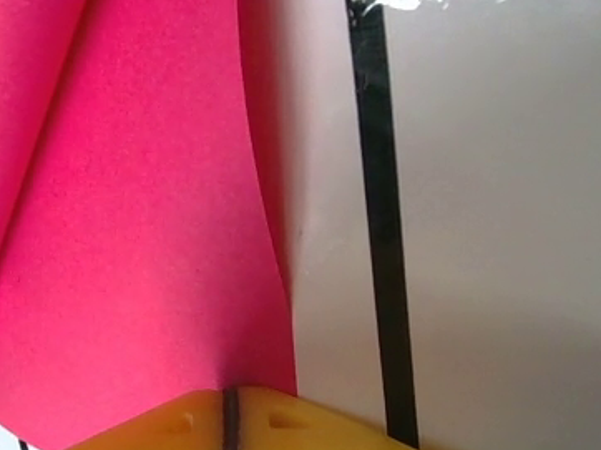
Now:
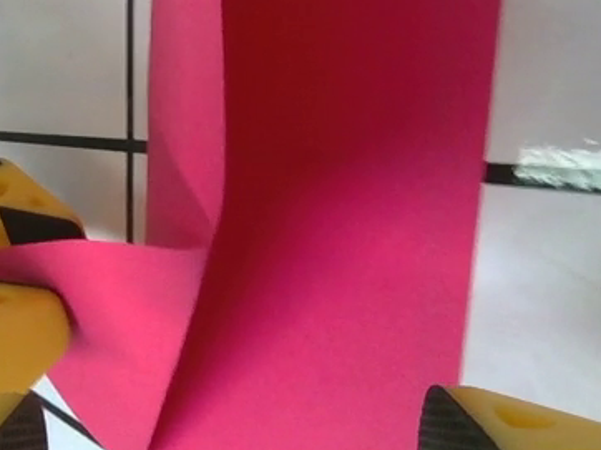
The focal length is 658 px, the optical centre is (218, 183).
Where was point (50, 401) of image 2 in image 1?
out of view
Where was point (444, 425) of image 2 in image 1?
on the gripper
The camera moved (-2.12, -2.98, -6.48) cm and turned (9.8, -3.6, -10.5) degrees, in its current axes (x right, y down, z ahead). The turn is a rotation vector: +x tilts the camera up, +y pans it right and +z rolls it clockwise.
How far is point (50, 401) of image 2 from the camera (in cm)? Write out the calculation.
Same point in image 1: out of view, so can't triangulate
Estimated depth: about 24.4 cm
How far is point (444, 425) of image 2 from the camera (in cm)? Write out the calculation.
Same point in image 1: it moves with the camera, so can't triangulate
Estimated depth: about 8.4 cm
